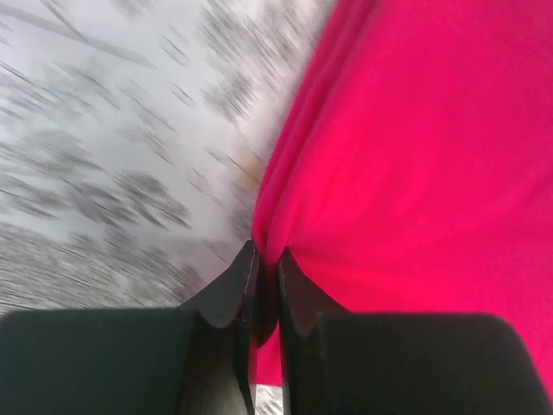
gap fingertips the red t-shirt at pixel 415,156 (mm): 73
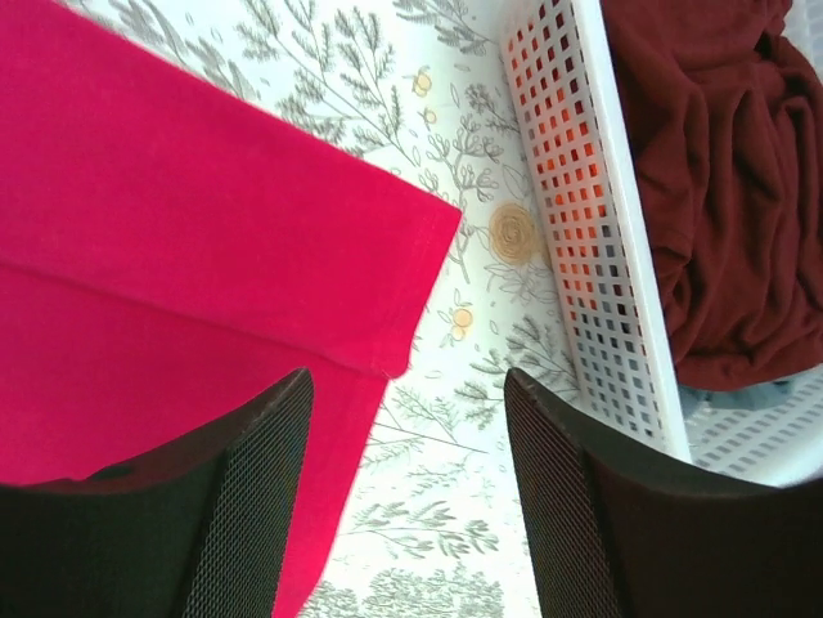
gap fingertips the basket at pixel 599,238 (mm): 163
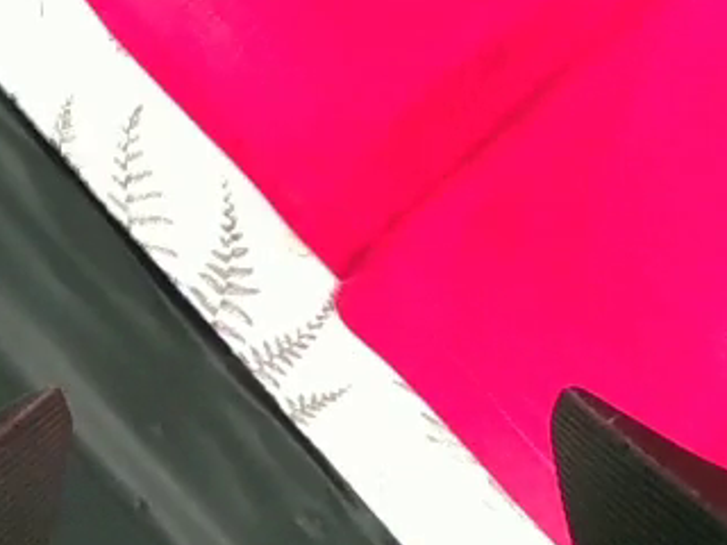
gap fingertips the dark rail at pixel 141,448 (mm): 143
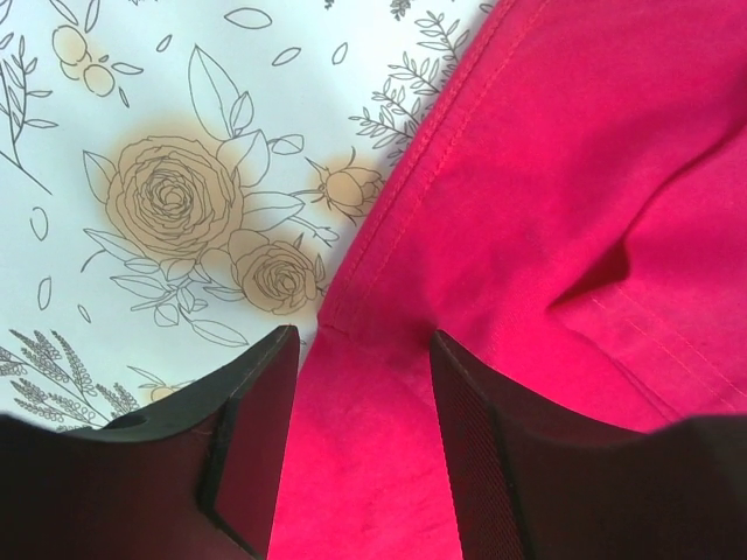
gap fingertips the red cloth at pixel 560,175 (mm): 82
